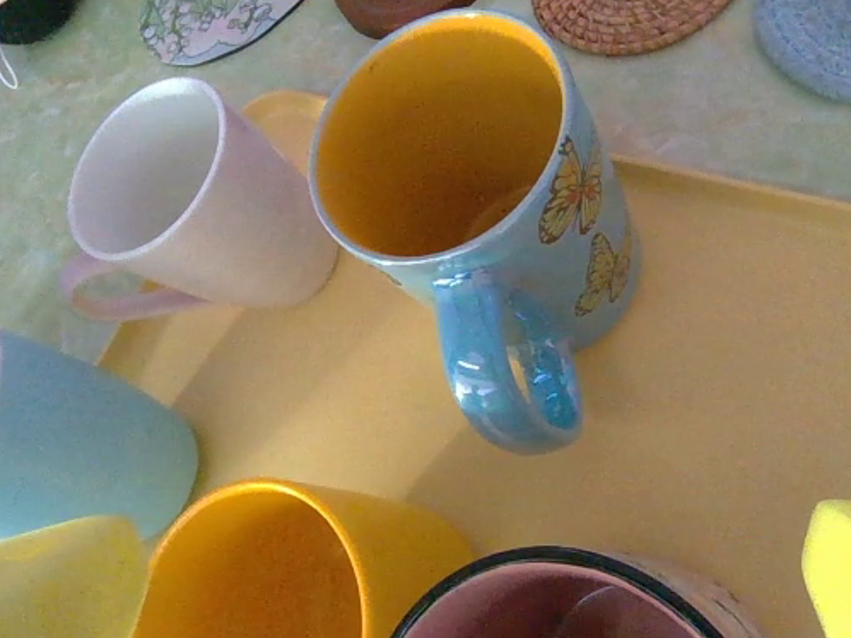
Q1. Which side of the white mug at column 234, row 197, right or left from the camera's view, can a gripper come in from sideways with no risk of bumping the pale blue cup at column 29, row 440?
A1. right

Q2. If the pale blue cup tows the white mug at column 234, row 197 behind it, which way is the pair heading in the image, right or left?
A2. left

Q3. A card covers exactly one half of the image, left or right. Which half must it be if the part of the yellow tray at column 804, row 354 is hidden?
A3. right

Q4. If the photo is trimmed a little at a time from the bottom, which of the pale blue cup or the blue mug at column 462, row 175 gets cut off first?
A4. the pale blue cup

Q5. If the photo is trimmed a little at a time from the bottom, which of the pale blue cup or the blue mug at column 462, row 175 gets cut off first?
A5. the pale blue cup

